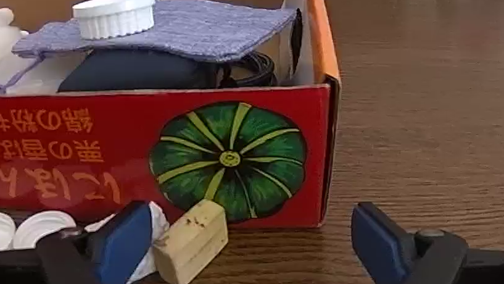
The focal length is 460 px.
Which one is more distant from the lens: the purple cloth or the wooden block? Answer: The purple cloth
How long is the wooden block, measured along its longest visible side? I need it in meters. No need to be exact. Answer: Roughly 0.04 m
